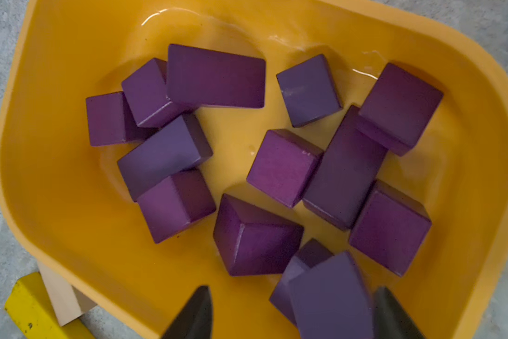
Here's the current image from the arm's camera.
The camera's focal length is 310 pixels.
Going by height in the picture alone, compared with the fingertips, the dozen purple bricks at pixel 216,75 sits higher.
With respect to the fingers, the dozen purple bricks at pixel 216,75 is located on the left.
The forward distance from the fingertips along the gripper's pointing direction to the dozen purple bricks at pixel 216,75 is 9.4 centimetres.
